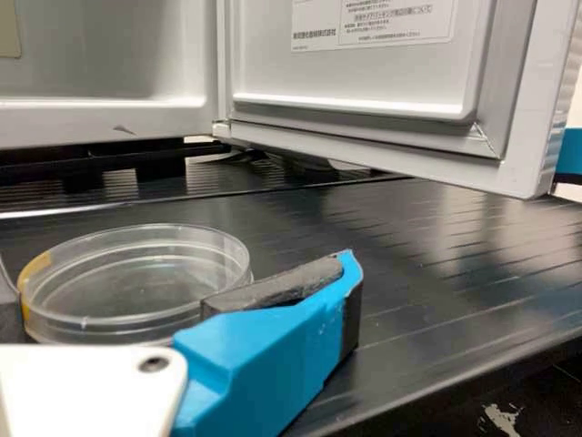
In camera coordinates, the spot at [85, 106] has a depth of 379 millimetres.
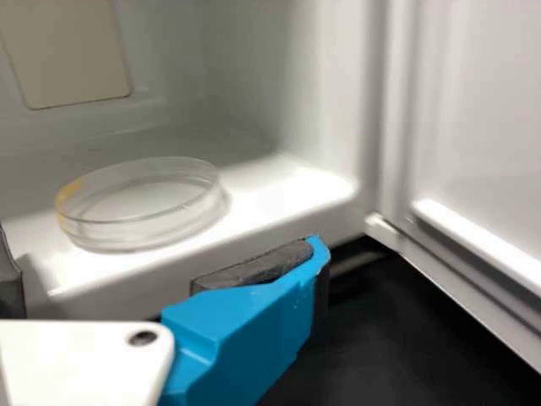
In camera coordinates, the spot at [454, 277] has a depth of 228 millimetres.
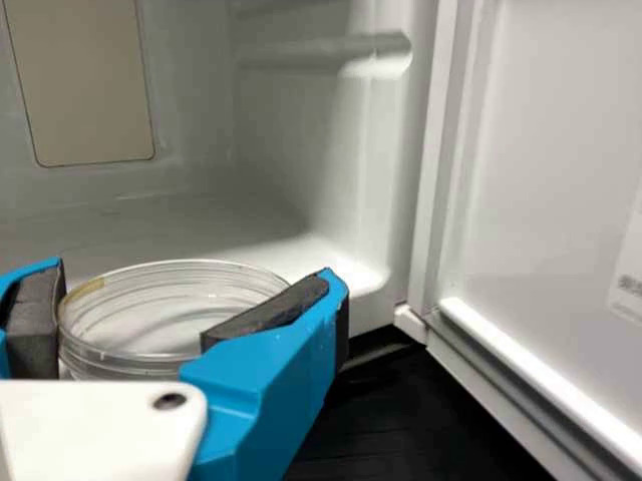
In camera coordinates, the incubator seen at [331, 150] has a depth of 373 millimetres.
